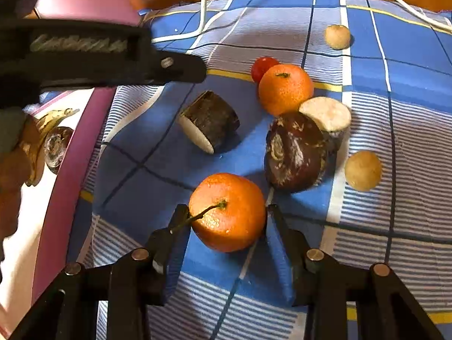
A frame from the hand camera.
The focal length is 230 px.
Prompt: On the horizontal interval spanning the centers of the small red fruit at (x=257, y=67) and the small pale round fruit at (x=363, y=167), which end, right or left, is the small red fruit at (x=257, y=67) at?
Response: Left.

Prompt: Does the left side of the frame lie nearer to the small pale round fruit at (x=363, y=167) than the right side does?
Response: No.

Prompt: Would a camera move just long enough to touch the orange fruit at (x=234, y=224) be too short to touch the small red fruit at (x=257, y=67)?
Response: Yes.

